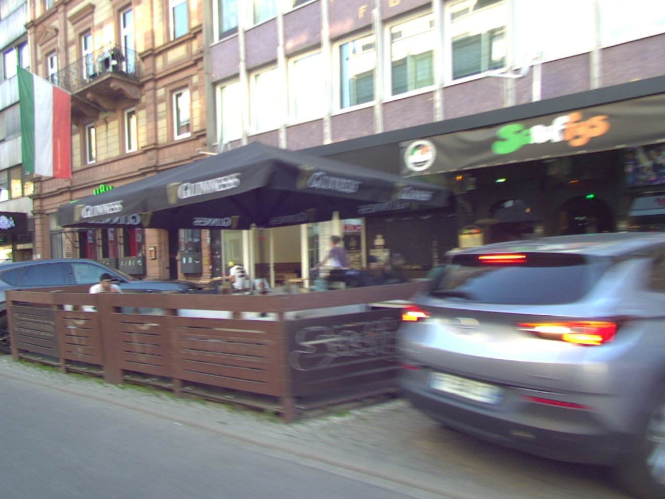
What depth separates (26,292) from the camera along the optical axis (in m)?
8.19

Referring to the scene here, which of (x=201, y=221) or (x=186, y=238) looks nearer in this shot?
(x=201, y=221)

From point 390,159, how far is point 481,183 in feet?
6.40

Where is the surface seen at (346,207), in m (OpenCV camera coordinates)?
(0.22, -0.70, 8.82)

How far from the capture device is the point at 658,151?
9010mm

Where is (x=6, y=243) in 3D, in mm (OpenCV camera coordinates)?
(-16856, -336, 24935)

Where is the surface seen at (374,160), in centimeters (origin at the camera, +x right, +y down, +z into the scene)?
(85, -181, 1098)

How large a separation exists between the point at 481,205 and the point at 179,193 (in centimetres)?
741

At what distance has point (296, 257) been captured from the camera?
60.6 feet

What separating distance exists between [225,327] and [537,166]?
7.56 meters

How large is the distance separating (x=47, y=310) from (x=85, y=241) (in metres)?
13.7

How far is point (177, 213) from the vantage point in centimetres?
844

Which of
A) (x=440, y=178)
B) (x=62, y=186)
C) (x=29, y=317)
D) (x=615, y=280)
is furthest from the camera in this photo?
(x=62, y=186)

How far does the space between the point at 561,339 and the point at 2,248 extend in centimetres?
3384

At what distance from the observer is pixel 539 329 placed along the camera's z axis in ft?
10.1

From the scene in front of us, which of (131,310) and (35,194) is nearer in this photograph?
(131,310)

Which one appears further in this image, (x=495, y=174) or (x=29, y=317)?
(x=495, y=174)

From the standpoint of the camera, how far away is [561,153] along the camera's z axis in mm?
8035

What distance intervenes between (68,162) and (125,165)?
2015mm

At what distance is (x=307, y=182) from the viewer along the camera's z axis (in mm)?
5087

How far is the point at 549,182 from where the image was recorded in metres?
9.95

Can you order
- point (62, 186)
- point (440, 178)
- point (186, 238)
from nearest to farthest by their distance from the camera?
1. point (440, 178)
2. point (186, 238)
3. point (62, 186)

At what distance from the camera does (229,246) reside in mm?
15694
